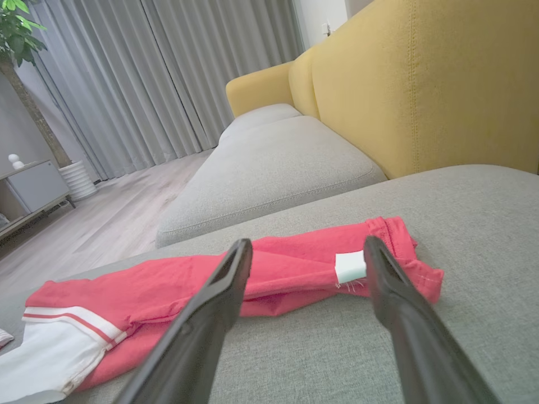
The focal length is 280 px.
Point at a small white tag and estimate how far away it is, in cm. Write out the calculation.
Position in the image: (350, 267)
Edge pixels: (347, 253), (352, 280)
Span in the image = sqrt((352 - 347)**2 + (280 - 253)**2) = 27 px
Actual span ~ 2.1 cm
Distance from the camera = focal length * actual span / span in the image = 280 * 2.1 / 27 = 21.8 cm
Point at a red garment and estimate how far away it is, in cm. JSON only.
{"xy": [122, 306], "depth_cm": 26.0}
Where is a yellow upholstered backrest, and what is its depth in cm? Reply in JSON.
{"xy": [432, 66], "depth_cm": 47.5}
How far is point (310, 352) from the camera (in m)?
0.198
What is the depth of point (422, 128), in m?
0.531
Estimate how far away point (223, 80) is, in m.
3.191
